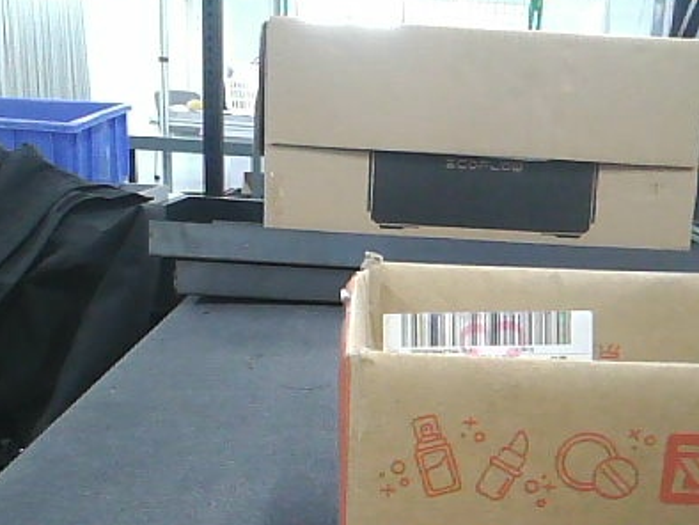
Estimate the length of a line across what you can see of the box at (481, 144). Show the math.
True size ≈ 21.2 cm
Opposite edges: (476, 239), (488, 30)
Size in pixels = √((488 - 476)² + (239 - 30)²) = 209 px
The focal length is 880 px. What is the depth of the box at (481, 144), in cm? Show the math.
Distance = focal length · true size / size in pixels = 880 · 21.2 / 209 = 89.3 cm
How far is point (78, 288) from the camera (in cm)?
99.0
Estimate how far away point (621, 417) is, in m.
0.260
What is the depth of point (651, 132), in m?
0.935
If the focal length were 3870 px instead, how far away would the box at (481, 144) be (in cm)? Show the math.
Distance = focal length · true size / size in pixels = 3870 · 21.2 / 209 = 392.6 cm
